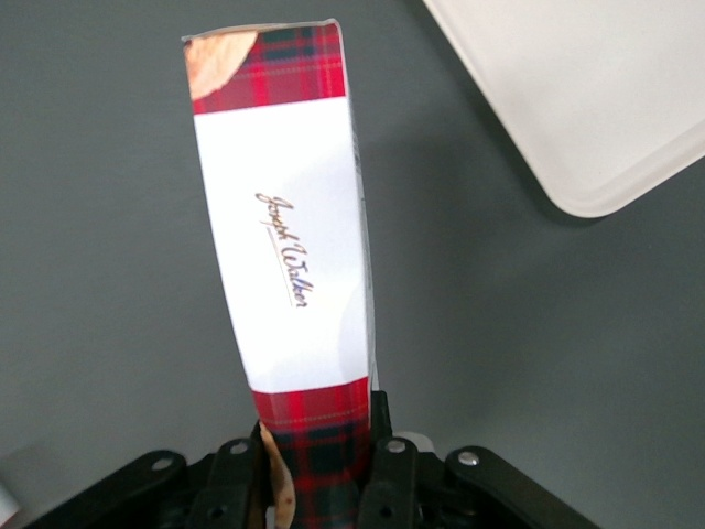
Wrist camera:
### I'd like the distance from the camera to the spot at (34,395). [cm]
The z-distance from the camera to the spot at (34,395) is 32.9 cm.

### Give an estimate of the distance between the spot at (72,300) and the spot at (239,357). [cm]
From the spot at (72,300) to the spot at (239,357) it is 12.8 cm.

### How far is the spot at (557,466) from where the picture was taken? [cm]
Along the camera's viewing axis, the spot at (557,466) is 32.2 cm out.

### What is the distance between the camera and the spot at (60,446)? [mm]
The spot at (60,446) is at a depth of 339 mm.

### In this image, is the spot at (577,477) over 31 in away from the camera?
No

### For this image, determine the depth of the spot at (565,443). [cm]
From the lens, the spot at (565,443) is about 31.7 cm away.

